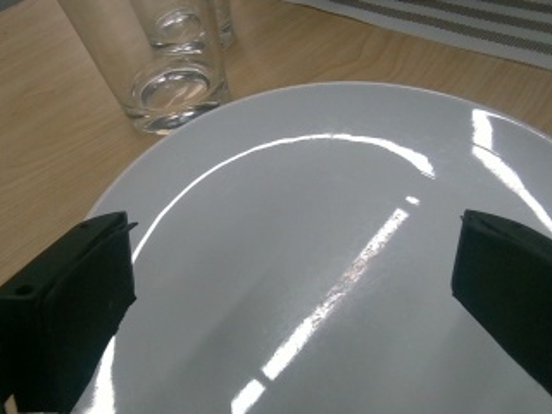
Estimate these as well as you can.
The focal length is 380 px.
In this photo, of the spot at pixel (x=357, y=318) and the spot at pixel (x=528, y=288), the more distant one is the spot at pixel (x=357, y=318).
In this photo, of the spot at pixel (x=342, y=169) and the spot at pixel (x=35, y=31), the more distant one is the spot at pixel (x=35, y=31).
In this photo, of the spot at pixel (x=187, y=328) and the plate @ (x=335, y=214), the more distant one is the plate @ (x=335, y=214).
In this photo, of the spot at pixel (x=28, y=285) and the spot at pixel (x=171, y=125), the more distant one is the spot at pixel (x=171, y=125).
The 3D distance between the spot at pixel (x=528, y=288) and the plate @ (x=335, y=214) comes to 91 millimeters.
